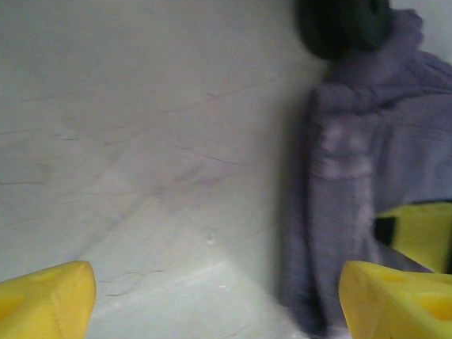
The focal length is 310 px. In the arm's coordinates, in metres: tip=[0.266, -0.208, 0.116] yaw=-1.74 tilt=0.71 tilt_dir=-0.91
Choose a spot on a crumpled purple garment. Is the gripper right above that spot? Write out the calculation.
Crumpled purple garment: pixel (385, 153)
Spot straight below the gripper: (129, 230)
Error right in the image ≈ 0.211 m
Error up in the image ≈ 0.050 m
Image right, in the arm's axes = (cos(yaw), sin(yaw)) = (cos(-1.74), sin(-1.74)) = (-0.168, -0.986)
Image up, in the arm's axes = (-sin(yaw), cos(yaw)) = (0.986, -0.168)
Move = error right × image right + error up × image up = 0.211 × (-0.168, -0.986) + 0.050 × (0.986, -0.168) = (0.014, -0.216) m
Target = tip + move = (0.266, -0.208) + (0.014, -0.216) = (0.280, -0.424) m
Length of the move = √(0.014² + (-0.216)²) = 0.216 m
Lined up (within 0.02 m)? 0.216 ≥ 0.02, so no
